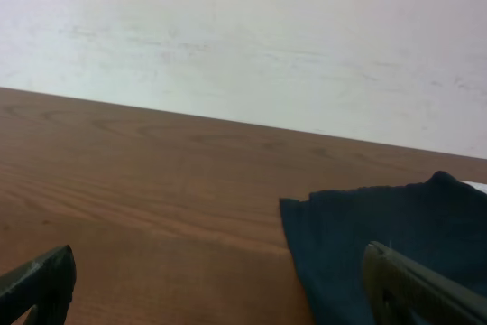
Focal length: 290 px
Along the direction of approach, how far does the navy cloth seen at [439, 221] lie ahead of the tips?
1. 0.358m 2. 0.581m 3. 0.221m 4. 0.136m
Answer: 3. 0.221m
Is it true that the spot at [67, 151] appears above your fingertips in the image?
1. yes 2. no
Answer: 1. yes
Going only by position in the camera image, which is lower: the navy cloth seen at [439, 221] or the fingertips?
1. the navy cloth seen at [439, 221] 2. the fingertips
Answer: 2. the fingertips
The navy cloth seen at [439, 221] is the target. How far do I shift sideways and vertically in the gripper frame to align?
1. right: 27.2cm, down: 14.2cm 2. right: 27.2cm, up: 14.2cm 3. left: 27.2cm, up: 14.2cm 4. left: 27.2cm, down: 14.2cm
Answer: 1. right: 27.2cm, down: 14.2cm
